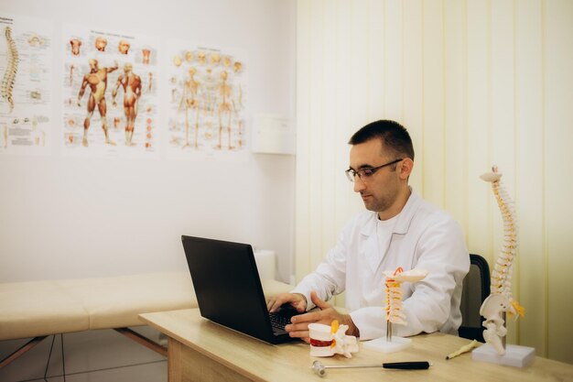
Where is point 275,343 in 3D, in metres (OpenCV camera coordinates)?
(-0.03, 0.39, 1.32)

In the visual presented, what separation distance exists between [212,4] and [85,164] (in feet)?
4.24

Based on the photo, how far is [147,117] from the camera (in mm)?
2971

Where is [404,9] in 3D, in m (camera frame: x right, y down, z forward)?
(0.56, -0.86, 2.40)

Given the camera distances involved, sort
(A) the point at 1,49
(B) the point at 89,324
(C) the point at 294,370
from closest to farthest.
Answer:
(C) the point at 294,370 < (B) the point at 89,324 < (A) the point at 1,49

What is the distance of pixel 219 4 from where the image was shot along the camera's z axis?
10.6ft

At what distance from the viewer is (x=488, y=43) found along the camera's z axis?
1.98m

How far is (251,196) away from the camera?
11.0 feet

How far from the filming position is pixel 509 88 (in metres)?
1.90

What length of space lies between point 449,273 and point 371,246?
40cm

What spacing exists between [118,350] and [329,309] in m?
1.81

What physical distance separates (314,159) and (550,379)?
209 centimetres

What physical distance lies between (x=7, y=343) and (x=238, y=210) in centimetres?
146

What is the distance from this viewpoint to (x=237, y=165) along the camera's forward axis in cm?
330

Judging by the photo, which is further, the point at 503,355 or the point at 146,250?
the point at 146,250

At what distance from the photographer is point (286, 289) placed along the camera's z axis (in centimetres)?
252

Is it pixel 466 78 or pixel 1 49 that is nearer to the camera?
pixel 466 78

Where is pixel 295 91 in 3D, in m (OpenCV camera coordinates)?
(0.06, -0.67, 3.44)

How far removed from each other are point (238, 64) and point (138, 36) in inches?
26.1

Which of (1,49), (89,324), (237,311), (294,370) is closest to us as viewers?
(294,370)

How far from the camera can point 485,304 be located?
48.5 inches

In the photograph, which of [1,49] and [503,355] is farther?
[1,49]

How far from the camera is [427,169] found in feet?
7.41
